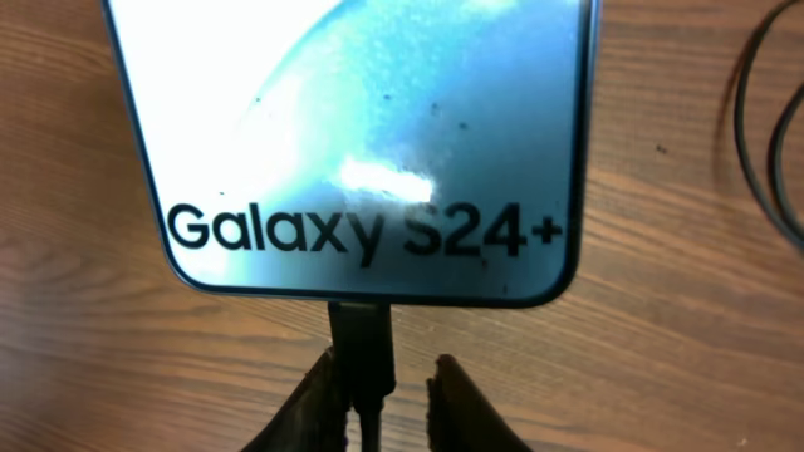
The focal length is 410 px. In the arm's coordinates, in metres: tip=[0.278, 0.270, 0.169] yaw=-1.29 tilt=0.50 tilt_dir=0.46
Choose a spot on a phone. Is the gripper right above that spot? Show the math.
Phone: at (361, 127)
Spot straight below the gripper: (397, 373)
Gap right in the picture ≈ -0.002 m
Gap up in the picture ≈ 0.047 m
Picture right, in the arm's axes = (cos(yaw), sin(yaw)) = (cos(-1.29), sin(-1.29)) = (0.277, -0.961)
Picture up, in the arm's axes = (-sin(yaw), cos(yaw)) = (0.961, 0.277)
Move = gap right × picture right + gap up × picture up = -0.002 × (0.277, -0.961) + 0.047 × (0.961, 0.277) = (0.045, 0.015) m
Target = tip + move = (0.278, 0.270) + (0.045, 0.015) = (0.323, 0.285) m
Length of the move = √(0.045² + 0.015²) = 0.047 m
Lined up (within 0.02 m)? 0.047 ≥ 0.02, so no
